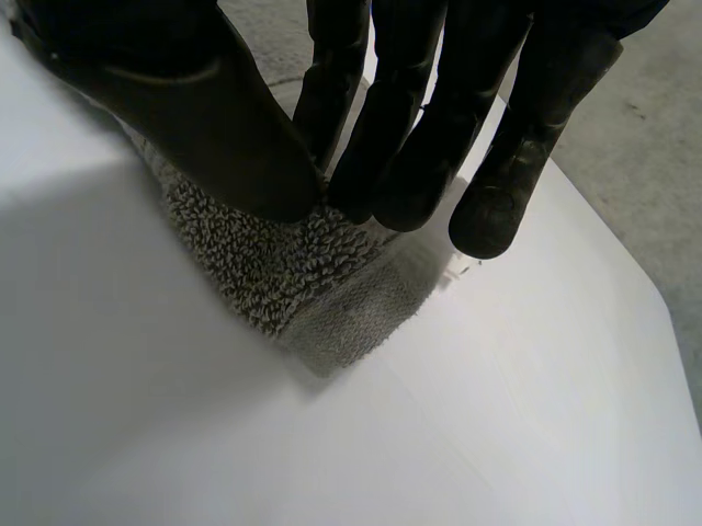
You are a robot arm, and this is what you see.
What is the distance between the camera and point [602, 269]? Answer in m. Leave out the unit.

0.441

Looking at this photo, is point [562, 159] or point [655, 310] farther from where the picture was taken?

point [562, 159]

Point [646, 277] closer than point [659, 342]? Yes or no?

No

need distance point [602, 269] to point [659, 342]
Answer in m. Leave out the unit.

0.098

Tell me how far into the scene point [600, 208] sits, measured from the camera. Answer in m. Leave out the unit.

0.590

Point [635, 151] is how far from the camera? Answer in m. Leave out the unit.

0.547

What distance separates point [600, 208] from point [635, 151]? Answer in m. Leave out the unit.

0.083

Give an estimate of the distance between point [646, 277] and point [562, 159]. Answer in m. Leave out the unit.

0.197

